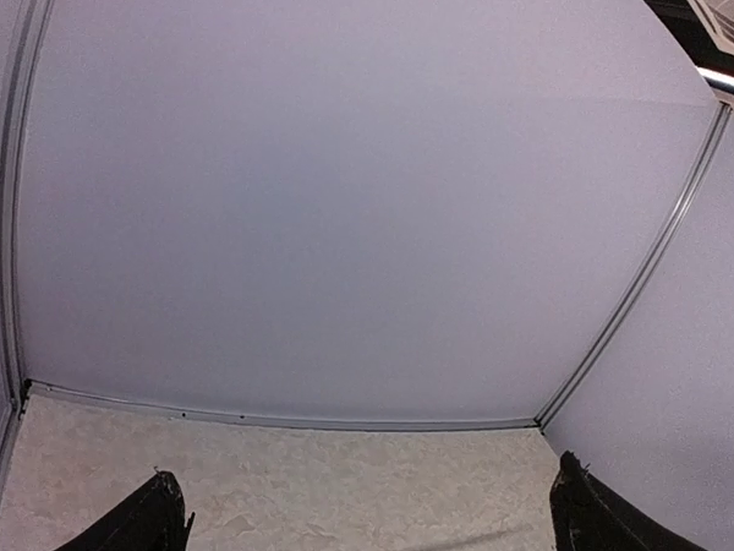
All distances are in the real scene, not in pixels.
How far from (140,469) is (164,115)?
1.551 ft

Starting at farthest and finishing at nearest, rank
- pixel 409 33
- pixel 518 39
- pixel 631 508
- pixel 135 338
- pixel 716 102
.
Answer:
pixel 716 102, pixel 135 338, pixel 518 39, pixel 409 33, pixel 631 508

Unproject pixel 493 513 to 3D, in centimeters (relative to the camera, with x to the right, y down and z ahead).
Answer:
(23.8, 44.2, 69.9)

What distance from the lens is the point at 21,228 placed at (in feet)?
1.400

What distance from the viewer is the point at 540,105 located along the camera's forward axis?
58.0cm

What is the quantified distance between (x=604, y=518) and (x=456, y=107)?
557 mm

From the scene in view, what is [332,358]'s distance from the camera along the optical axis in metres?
0.711

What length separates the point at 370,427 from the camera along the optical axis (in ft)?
2.661

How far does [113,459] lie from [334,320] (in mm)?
401

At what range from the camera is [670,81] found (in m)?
0.627

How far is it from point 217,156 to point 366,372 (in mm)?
455

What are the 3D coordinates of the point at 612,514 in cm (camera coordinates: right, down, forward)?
(4.7, 4.6, 6.5)

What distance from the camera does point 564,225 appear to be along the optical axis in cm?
72.8

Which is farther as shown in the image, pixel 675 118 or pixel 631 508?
pixel 675 118

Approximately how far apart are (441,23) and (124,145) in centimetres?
41.0

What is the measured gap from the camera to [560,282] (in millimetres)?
807

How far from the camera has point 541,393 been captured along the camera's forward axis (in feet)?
3.324

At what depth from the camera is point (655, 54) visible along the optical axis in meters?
0.585

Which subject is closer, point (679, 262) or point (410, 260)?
point (410, 260)

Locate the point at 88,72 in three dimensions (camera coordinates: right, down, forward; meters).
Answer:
(-0.307, -0.226, 0.373)

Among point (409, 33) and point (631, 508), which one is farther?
point (409, 33)

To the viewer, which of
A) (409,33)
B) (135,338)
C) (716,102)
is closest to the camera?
(409,33)

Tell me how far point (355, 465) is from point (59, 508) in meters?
0.479
